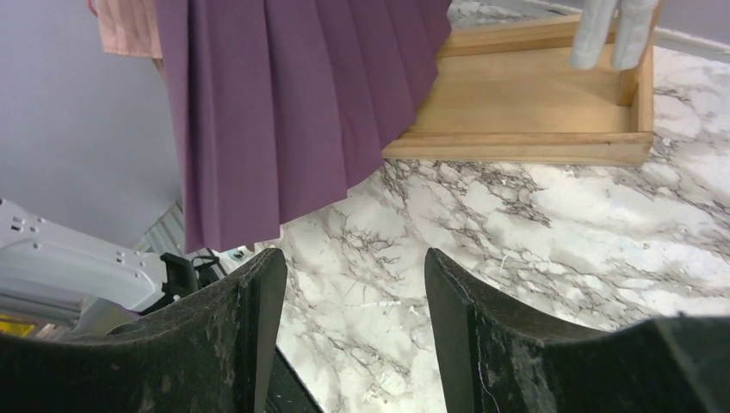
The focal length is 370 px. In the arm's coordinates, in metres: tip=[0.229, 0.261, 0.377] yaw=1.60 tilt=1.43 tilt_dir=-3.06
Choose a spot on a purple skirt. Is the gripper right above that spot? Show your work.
Purple skirt: pixel (302, 75)
Where the gripper would land: (472, 373)
Offset right in the image ≈ -0.097 m
Offset up in the image ≈ 0.251 m
Image right, in the arm's axes = (cos(yaw), sin(yaw)) = (cos(1.60), sin(1.60)) = (-0.029, 1.000)
Image up, in the arm's axes = (-sin(yaw), cos(yaw)) = (-1.000, -0.029)
Move = offset right × image right + offset up × image up = -0.097 × (-0.029, 1.000) + 0.251 × (-1.000, -0.029) = (-0.248, -0.104) m
New position = tip + move = (0.229, 0.261) + (-0.248, -0.104) = (-0.019, 0.157) m
Length of the move = √((-0.248)² + (-0.104)²) = 0.269 m
Lined up (within 0.02 m)? 0.269 ≥ 0.02, so no
